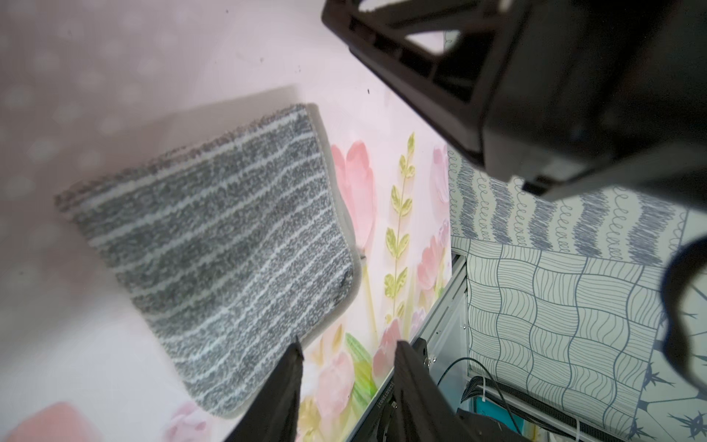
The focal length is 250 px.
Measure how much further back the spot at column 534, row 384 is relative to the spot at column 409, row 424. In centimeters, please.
41.4
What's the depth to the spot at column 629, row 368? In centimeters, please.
38.4
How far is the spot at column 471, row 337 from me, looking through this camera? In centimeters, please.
55.0
